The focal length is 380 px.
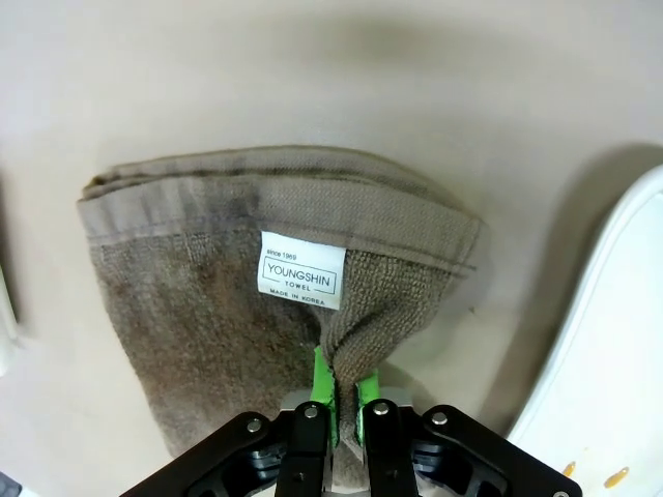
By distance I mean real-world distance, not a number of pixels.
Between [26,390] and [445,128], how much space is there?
323mm

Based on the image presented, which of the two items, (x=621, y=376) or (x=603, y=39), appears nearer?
(x=603, y=39)

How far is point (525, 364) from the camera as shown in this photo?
156 millimetres

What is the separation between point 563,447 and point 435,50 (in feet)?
0.727

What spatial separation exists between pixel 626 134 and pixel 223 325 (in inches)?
7.02

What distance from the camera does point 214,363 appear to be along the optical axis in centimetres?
14.6

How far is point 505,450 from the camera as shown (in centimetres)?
7.8

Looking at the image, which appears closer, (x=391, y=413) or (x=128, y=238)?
(x=391, y=413)

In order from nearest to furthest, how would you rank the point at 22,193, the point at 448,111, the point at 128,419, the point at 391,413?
the point at 391,413, the point at 448,111, the point at 22,193, the point at 128,419

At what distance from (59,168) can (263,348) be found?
0.407ft

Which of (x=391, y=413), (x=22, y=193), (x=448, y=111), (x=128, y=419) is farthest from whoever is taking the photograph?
(x=128, y=419)

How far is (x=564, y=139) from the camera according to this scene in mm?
118

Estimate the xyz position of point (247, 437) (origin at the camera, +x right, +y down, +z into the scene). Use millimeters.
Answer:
(-22, 46, 87)

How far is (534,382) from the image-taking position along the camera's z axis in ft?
0.522

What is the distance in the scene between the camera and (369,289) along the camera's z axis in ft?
0.385

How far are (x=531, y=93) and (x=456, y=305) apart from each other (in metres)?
0.088

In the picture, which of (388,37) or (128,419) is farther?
(128,419)

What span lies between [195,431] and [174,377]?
35mm

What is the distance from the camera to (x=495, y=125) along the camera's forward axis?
120 millimetres

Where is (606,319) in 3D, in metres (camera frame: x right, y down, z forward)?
(0.127, 0.030, 0.141)

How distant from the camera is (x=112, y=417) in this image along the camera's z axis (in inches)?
7.83

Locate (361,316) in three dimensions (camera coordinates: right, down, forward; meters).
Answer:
(0.009, 0.019, 0.119)

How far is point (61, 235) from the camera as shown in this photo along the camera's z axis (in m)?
0.151
